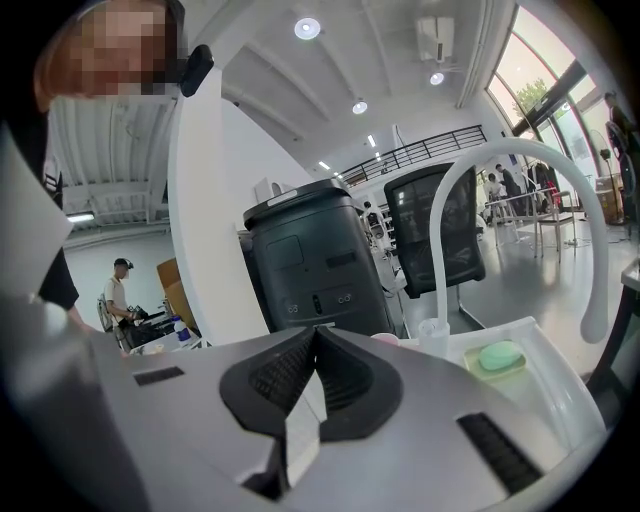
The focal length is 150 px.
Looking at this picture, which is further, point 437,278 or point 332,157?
point 332,157

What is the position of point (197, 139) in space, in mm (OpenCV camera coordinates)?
(-577, -532, 488)

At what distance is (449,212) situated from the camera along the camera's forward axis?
59.1 cm

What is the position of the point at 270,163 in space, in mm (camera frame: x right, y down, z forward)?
(-864, -1542, 2315)

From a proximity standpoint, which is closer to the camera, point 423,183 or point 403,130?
point 423,183

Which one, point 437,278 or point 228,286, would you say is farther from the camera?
point 228,286

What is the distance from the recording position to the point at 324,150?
534.4 cm

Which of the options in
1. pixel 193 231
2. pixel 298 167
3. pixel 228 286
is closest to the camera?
pixel 193 231

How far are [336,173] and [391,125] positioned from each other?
2.856m

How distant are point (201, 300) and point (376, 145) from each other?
21.766 feet

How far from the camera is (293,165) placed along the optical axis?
9.681ft

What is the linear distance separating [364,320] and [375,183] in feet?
17.324

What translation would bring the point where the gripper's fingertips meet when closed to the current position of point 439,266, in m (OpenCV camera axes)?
(0.184, -0.033, 0.085)

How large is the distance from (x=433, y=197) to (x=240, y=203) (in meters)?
1.890

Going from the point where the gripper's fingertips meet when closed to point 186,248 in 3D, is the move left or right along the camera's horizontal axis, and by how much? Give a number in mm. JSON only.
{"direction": "left", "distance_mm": 465}

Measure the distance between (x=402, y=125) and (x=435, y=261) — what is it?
643.7 centimetres

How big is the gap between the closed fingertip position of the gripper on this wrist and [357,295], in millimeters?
533

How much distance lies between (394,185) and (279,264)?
0.619m

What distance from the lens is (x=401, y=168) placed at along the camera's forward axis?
4.300 meters

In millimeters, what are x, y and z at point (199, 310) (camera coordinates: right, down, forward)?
(-441, 210, 445)

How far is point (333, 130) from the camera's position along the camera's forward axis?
15.281 feet

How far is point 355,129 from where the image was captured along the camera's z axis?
4.520 m

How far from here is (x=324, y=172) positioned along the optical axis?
238.50 inches

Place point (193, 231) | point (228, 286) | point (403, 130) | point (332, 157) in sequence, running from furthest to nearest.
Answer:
point (332, 157)
point (403, 130)
point (228, 286)
point (193, 231)

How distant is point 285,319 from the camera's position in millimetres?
659

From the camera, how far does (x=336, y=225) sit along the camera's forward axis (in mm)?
600

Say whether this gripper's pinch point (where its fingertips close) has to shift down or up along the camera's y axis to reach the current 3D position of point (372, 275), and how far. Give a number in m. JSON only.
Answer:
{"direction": "down", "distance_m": 0.044}
